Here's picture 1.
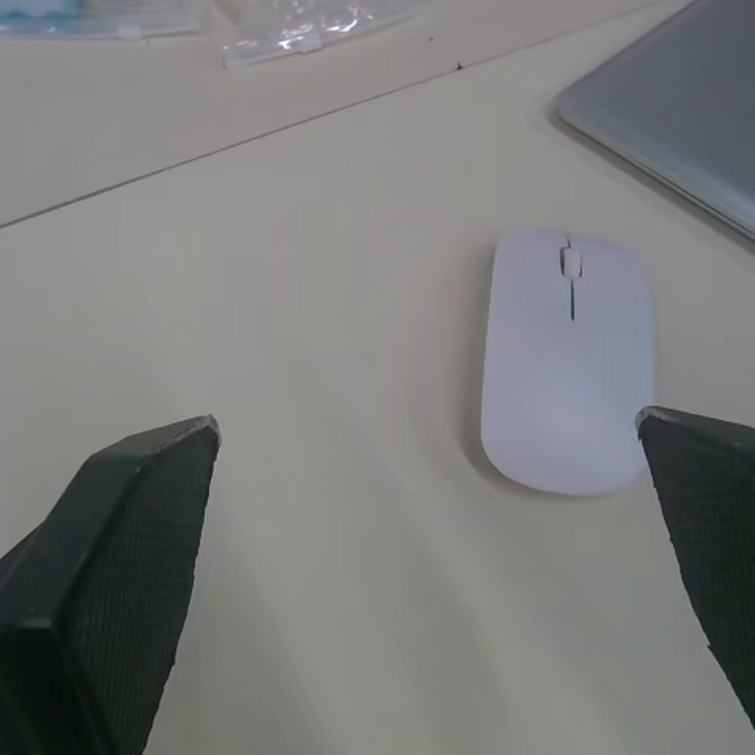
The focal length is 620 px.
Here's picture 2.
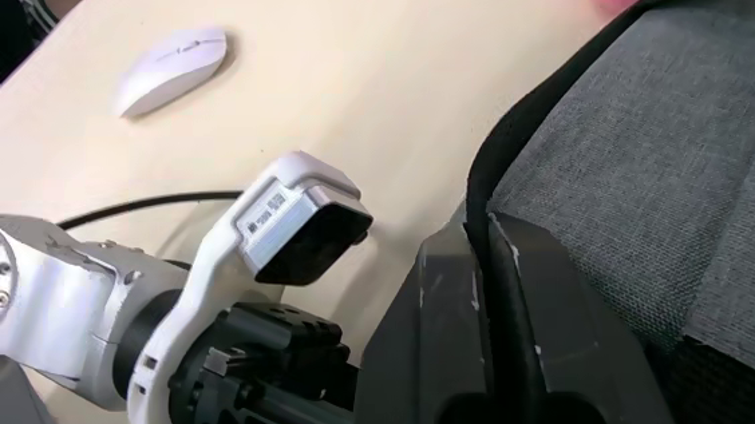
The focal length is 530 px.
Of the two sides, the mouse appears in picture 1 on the right.
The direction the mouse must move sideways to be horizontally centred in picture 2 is right.
